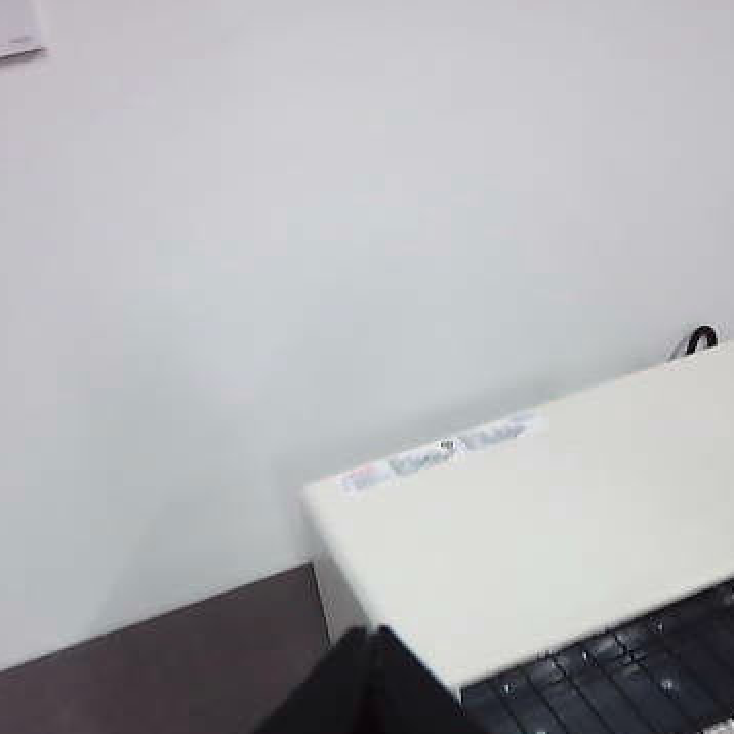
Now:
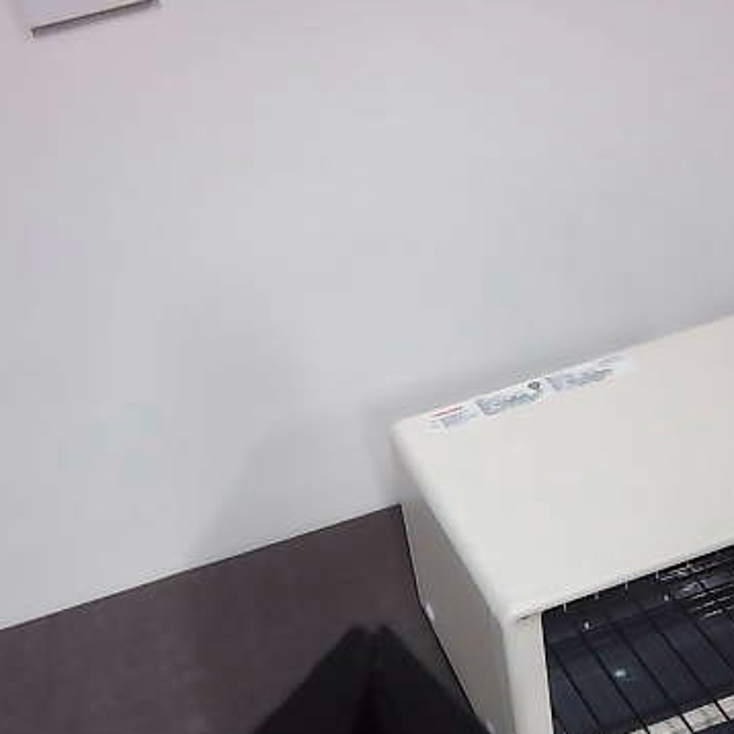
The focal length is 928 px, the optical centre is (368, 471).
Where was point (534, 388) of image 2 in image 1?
[447, 447]
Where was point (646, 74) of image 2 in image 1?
[548, 132]
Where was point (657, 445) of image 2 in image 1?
[571, 506]
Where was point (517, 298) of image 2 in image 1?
[428, 351]
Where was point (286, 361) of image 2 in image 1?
[192, 419]
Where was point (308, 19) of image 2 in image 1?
[208, 73]
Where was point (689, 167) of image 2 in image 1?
[592, 222]
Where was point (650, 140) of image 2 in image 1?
[554, 196]
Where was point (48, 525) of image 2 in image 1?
out of view
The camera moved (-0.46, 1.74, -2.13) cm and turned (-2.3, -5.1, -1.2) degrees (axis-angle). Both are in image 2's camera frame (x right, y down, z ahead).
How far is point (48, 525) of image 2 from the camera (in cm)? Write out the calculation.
Same point in image 1: out of view, so can't triangulate
Depth by eye: about 82.8 cm
